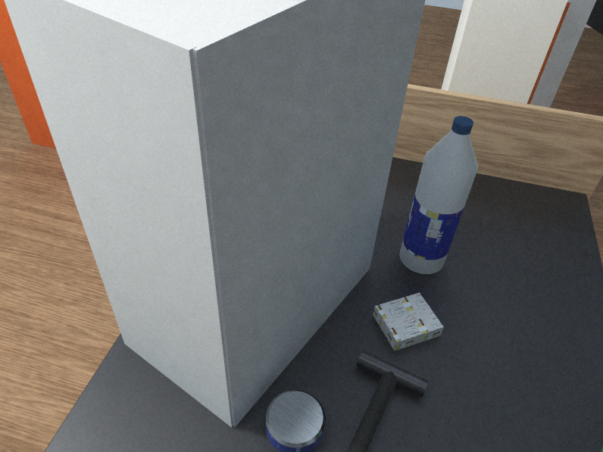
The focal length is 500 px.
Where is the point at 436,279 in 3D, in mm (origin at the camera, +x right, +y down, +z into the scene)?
(257, 102, 953)

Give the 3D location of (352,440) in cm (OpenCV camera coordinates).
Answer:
(7.2, 30.1, 70.4)

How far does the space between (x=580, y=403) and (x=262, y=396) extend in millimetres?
494

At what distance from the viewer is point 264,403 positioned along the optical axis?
75.8 centimetres

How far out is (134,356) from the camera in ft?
2.640

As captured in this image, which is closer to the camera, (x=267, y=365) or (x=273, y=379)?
(x=267, y=365)

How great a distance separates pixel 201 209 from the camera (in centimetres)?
44.2

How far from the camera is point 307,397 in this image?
0.730m

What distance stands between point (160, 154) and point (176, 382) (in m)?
0.456

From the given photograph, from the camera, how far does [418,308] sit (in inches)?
34.15

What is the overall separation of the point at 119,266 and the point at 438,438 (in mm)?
512

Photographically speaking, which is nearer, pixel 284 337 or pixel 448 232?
pixel 284 337

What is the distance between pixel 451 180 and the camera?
806 mm

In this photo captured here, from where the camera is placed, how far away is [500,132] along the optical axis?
1120 mm

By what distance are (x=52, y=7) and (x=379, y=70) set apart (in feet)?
1.154

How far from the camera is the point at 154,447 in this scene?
0.703 meters

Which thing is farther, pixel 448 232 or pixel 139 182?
pixel 448 232

